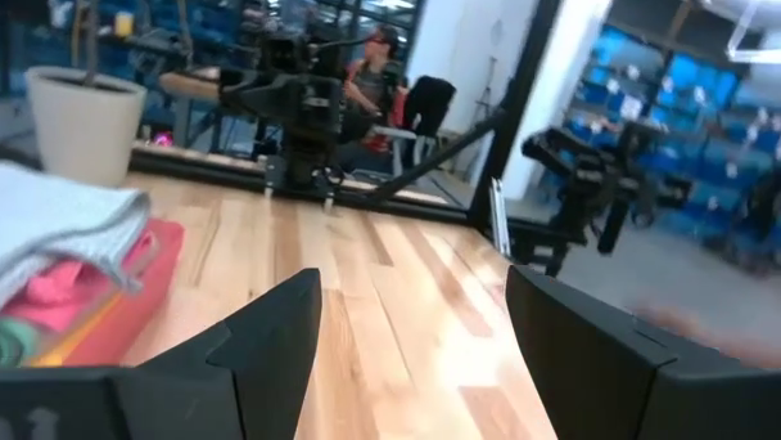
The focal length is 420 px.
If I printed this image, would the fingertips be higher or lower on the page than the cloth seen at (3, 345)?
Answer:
higher
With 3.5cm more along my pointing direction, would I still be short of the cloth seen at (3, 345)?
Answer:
yep
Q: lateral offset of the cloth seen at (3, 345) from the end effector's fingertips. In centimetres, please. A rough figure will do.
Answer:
left 21cm
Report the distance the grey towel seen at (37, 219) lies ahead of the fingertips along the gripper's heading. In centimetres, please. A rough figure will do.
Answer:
around 18cm
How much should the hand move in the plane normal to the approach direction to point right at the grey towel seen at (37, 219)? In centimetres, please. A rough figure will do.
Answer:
left 26cm, then down 5cm
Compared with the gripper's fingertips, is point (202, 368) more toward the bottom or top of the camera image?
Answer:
bottom
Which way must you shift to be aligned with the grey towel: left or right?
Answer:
left
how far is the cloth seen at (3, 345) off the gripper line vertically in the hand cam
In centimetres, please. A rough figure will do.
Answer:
down 8cm
